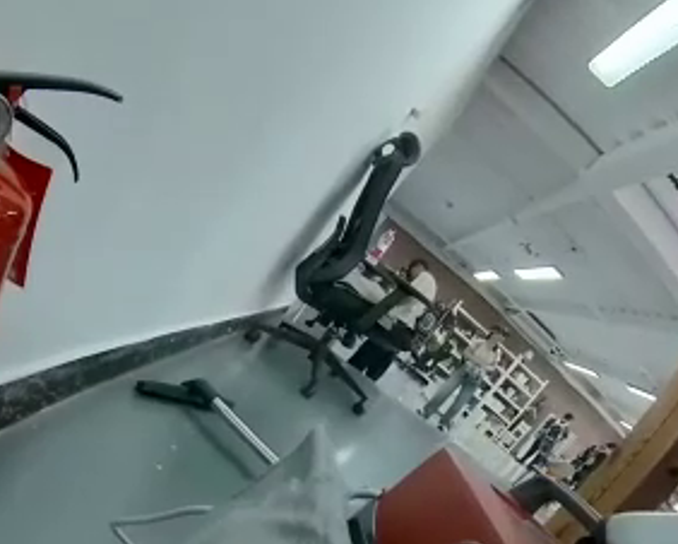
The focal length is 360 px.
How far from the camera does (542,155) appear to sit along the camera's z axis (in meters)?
3.17

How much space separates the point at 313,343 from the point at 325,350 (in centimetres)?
6.6

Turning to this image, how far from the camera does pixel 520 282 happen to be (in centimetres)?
468.0

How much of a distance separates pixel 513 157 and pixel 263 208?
3.38 m

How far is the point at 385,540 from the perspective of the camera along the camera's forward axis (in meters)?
0.16

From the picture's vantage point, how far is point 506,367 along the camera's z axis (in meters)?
4.35

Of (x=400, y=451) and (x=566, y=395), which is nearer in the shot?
(x=400, y=451)

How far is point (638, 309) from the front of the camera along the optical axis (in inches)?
138.92

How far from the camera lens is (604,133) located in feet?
7.81

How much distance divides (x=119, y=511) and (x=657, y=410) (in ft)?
4.08

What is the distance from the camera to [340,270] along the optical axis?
1.47 metres

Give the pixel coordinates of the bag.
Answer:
(246,530)

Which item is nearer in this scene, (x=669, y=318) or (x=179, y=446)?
(x=179, y=446)

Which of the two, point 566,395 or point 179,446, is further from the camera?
point 566,395

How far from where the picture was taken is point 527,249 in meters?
4.58

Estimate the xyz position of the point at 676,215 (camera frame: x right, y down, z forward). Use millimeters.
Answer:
(2647, -669, 2330)

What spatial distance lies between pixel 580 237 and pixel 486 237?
1389mm

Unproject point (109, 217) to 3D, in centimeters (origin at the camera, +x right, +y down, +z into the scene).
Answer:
(-31.6, -9.0, 48.8)
